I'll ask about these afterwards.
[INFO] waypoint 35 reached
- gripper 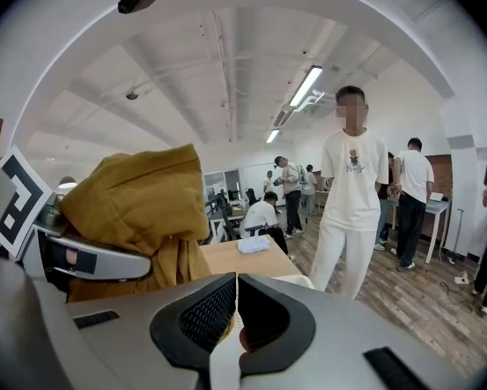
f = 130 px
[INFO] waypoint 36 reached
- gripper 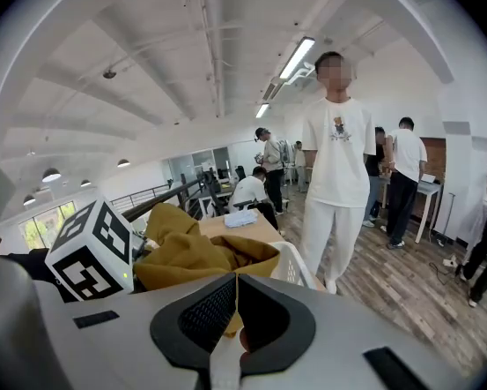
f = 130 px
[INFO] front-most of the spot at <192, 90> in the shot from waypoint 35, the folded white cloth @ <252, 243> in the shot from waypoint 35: folded white cloth @ <252, 243> in the shot from waypoint 35
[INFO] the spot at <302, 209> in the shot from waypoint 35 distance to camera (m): 4.59
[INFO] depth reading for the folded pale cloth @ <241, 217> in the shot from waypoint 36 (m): 0.89
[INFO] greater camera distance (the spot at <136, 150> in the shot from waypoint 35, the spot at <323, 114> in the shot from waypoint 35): spot at <136, 150> in the shot from waypoint 35
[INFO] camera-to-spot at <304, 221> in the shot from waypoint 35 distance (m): 3.31
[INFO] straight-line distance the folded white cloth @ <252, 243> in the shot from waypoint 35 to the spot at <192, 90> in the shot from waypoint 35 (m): 3.24
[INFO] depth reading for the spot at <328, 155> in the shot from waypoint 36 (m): 0.65
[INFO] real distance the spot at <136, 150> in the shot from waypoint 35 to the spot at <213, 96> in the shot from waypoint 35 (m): 4.00
